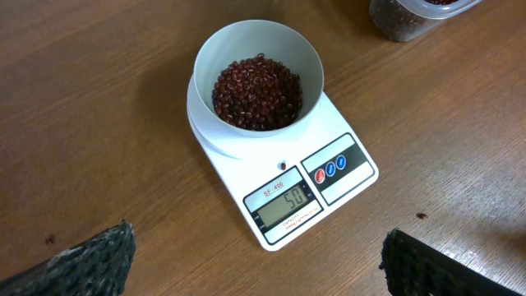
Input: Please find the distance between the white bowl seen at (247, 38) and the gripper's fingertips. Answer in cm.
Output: 23.3
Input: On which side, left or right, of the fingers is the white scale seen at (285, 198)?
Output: right
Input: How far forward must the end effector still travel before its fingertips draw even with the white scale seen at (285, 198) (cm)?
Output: 15.5
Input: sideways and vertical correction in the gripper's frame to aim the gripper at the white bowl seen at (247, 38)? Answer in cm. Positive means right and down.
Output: (-1.6, -5.3)
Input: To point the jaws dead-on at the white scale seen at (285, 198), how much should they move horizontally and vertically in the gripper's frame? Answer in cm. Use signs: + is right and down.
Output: (2.4, 9.6)
